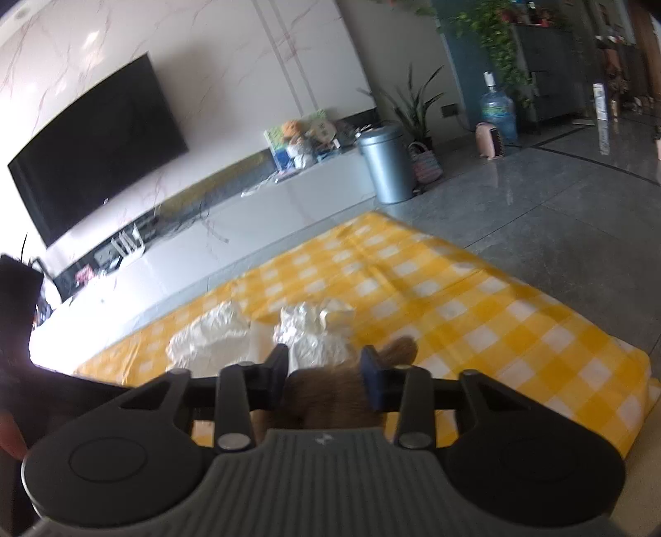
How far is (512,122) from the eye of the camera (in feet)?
5.863

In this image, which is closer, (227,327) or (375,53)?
(227,327)

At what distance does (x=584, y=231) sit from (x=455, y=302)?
3.311 feet

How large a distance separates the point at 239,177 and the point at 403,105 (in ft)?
3.917

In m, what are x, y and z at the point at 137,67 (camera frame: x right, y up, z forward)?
(-1.029, 1.151, 1.159)

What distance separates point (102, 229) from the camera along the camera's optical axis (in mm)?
1585

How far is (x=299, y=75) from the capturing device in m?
1.565

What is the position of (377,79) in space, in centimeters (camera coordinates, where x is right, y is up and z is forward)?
(34.1, 130.0, 171.0)

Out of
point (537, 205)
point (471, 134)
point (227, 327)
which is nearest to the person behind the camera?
point (227, 327)

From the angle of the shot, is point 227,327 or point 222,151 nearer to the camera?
point 227,327

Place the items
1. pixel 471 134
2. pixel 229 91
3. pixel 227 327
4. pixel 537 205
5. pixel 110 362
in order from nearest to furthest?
pixel 227 327
pixel 110 362
pixel 537 205
pixel 229 91
pixel 471 134

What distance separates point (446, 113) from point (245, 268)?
1.797 m

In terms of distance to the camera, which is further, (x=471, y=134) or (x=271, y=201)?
(x=471, y=134)

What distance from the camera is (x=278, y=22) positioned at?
1.365 meters

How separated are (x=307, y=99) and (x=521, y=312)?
1795mm

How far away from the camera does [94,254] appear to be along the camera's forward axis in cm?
163.6

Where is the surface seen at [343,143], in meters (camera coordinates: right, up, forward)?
(0.108, 0.802, 1.727)

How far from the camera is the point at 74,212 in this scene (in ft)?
4.554

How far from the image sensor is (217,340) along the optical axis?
0.350 m

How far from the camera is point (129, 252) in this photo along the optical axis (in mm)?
1646

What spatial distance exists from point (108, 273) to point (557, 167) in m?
2.740

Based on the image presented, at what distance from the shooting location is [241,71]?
1458 mm

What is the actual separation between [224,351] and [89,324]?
1872 mm
